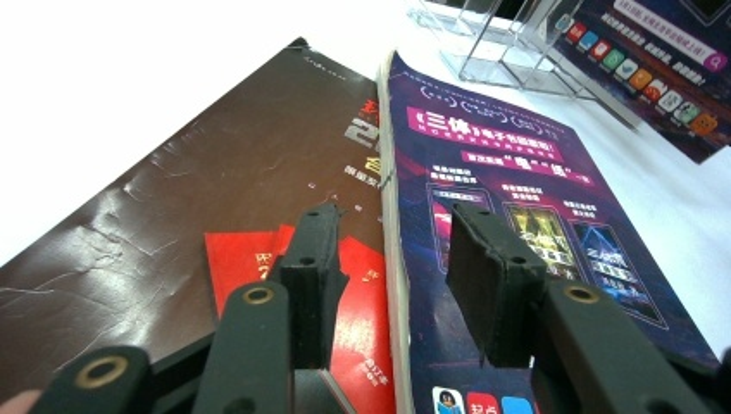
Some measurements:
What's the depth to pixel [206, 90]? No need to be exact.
204 millimetres.

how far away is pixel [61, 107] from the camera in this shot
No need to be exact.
164 millimetres.

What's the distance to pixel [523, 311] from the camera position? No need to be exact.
74 millimetres.

